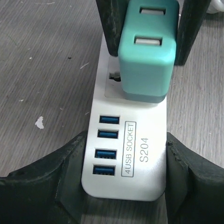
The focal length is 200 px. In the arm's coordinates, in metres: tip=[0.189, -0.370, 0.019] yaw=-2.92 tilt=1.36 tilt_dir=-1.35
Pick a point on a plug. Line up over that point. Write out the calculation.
Plug: pixel (147, 56)
Spot straight below the gripper: (124, 137)
Offset right in the image ~ 0.008 m
Offset up in the image ~ 0.007 m
Image right, in the arm's axes = (cos(yaw), sin(yaw)) = (cos(-2.92), sin(-2.92)) = (-0.976, -0.220)
Image up, in the arm's axes = (-sin(yaw), cos(yaw)) = (0.220, -0.976)
Move = offset right * image right + offset up * image up = 0.008 * (-0.976, -0.220) + 0.007 * (0.220, -0.976) = (-0.006, -0.009) m
Target = tip + move = (0.189, -0.370) + (-0.006, -0.009) = (0.183, -0.379) m
Length of the move = sqrt((-0.006)**2 + (-0.009)**2) = 0.011 m
Lined up before the move (within 0.02 m)? 0.011 < 0.02, so yes
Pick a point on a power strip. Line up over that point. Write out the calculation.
Power strip: pixel (142, 161)
Spot straight below the gripper: (124, 137)
Offset right in the image ~ 0.010 m
Offset up in the image ~ -0.025 m
Image right, in the arm's axes = (cos(yaw), sin(yaw)) = (cos(-2.92), sin(-2.92)) = (-0.976, -0.220)
Image up, in the arm's axes = (-sin(yaw), cos(yaw)) = (0.220, -0.976)
Move = offset right * image right + offset up * image up = 0.010 * (-0.976, -0.220) + (-0.025) * (0.220, -0.976) = (-0.015, 0.022) m
Target = tip + move = (0.189, -0.370) + (-0.015, 0.022) = (0.174, -0.348) m
Length of the move = sqrt((-0.015)**2 + 0.022**2) = 0.027 m
Lined up before the move (within 0.02 m)? 0.027 >= 0.02, so no
